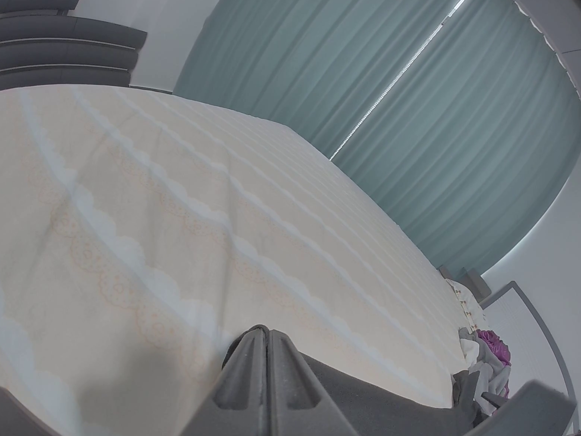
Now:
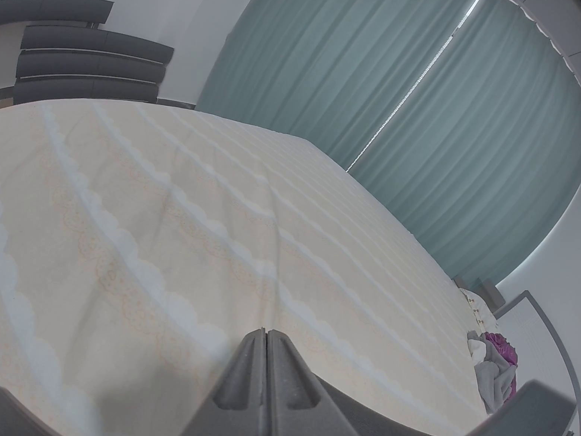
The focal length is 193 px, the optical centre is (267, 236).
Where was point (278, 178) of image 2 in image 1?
[245, 166]
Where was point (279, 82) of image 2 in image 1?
[259, 67]
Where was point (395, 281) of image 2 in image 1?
[387, 287]
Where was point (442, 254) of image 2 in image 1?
[427, 244]
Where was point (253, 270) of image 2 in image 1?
[181, 314]
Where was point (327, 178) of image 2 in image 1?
[308, 166]
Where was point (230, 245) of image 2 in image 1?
[147, 274]
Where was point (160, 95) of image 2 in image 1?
[132, 82]
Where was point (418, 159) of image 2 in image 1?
[404, 148]
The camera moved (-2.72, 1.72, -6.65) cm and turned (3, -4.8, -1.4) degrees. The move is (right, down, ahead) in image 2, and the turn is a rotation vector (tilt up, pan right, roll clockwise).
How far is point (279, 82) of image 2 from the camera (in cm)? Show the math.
Same point in image 1: (259, 67)
Lens distortion: too large to triangulate
Depth by eye ≈ 136.2 cm
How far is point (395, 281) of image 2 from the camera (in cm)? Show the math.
Same point in image 1: (387, 287)
Lens distortion: too large to triangulate
Depth by eye ≈ 32.9 cm
